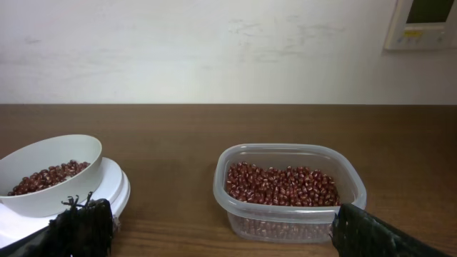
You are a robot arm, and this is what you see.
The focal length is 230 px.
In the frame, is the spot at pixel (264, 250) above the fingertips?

no

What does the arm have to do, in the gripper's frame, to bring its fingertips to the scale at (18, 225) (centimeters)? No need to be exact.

left: 23 centimeters, down: 13 centimeters, forward: 11 centimeters

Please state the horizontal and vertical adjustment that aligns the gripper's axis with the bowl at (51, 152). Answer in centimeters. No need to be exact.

left: 25 centimeters, down: 9 centimeters

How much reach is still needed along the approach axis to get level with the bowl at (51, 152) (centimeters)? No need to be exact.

about 21 centimeters

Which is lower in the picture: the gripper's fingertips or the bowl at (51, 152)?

the gripper's fingertips

